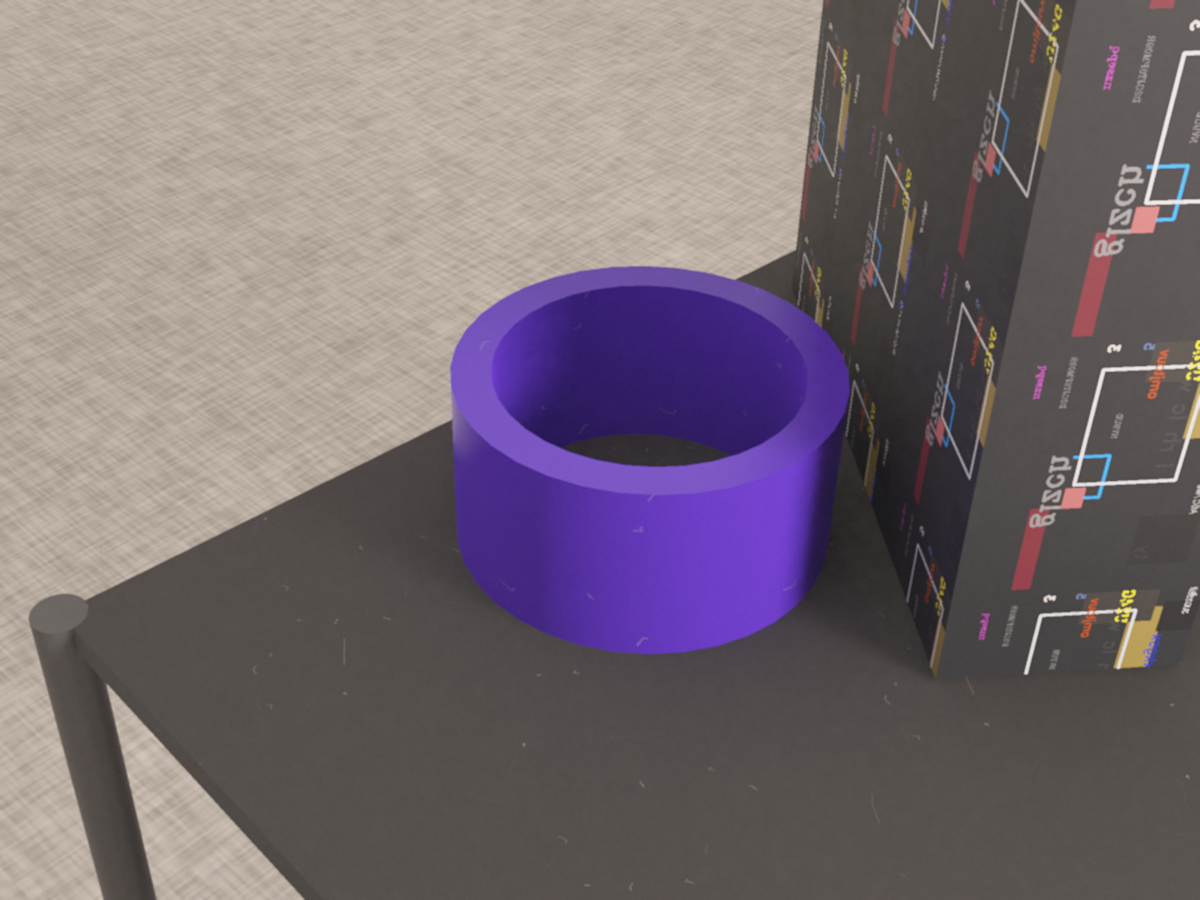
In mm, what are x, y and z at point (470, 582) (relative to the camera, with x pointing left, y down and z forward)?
(32, 33, 398)

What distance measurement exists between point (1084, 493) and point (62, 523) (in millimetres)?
680

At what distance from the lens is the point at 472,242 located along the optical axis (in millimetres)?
1143

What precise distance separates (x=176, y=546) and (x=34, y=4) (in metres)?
0.789

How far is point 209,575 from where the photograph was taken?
0.398 metres

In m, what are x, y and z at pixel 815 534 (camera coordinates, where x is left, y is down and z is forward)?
(-0.051, 0.020, 0.386)

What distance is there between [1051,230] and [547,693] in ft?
0.498

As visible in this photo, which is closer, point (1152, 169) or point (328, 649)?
point (1152, 169)

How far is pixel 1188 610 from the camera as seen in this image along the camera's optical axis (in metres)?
0.368

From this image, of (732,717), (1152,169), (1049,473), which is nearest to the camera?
(1152,169)

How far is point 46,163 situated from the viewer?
4.012ft

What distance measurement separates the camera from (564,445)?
0.442 metres

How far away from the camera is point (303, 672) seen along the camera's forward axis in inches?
14.67

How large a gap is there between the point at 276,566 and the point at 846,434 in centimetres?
15.9

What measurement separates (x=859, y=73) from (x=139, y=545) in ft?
1.906

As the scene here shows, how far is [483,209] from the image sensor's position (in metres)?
1.181

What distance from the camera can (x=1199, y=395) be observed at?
33.0 centimetres

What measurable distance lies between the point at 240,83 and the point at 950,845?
113.7 cm

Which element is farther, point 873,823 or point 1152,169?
point 873,823

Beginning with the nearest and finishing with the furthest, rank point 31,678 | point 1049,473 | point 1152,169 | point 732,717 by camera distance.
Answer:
1. point 1152,169
2. point 1049,473
3. point 732,717
4. point 31,678

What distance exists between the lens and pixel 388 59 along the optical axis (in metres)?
1.384

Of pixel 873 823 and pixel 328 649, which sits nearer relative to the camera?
pixel 873 823

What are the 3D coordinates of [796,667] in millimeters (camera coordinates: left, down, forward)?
(-46, 51, 377)
